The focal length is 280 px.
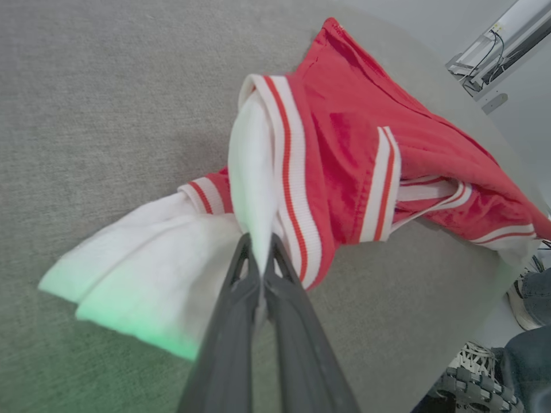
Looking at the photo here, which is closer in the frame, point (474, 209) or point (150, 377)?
point (150, 377)

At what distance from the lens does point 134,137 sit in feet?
0.48

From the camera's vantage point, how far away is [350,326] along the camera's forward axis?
0.17 meters

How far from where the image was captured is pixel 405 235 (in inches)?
8.84

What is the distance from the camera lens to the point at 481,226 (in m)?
0.26

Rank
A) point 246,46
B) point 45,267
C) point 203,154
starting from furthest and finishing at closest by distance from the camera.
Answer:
point 246,46, point 203,154, point 45,267

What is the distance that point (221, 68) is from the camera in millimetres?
196

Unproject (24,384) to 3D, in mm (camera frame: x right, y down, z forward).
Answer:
(-91, 65, 95)

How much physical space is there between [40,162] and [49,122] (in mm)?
23

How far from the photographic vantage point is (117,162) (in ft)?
0.45

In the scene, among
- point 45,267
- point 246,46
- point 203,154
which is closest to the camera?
point 45,267

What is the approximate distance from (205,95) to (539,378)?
0.66 metres

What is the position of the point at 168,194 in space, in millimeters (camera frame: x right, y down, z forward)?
(-55, -6, 142)

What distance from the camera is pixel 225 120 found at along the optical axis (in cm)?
17.7

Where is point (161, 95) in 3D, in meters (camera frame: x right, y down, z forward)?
(-0.068, -0.067, 0.164)

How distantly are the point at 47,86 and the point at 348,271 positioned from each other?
0.20 m

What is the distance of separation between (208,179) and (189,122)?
0.144ft

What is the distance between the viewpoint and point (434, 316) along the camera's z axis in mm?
213

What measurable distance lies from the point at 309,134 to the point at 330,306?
0.337 ft

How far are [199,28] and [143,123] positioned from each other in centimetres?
10.7

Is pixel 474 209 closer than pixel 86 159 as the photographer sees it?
No

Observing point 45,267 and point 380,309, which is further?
point 380,309

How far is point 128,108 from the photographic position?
0.15 m
